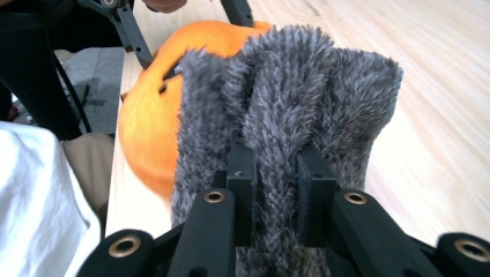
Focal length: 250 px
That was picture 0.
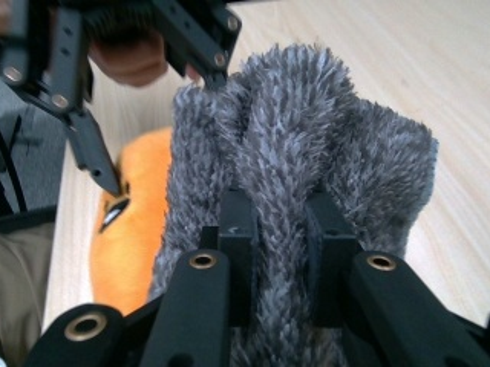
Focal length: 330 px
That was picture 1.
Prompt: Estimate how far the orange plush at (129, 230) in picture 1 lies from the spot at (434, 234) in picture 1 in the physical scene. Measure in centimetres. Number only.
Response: 21.1

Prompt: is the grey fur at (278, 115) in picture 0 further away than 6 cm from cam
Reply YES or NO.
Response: YES

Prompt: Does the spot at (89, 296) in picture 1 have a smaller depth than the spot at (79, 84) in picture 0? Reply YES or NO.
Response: YES

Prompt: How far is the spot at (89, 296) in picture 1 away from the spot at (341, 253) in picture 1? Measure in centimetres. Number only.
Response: 19.4

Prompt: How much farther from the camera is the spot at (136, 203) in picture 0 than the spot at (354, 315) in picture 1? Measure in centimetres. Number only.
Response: 12.1

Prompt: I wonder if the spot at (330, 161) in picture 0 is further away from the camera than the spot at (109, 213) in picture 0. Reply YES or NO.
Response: NO

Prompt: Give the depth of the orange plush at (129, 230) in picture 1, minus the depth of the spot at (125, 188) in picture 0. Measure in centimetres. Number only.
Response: -5.7

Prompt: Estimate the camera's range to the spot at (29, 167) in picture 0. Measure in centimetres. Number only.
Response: 27.3

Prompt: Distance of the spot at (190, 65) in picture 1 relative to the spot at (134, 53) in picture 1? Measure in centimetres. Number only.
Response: 4.0

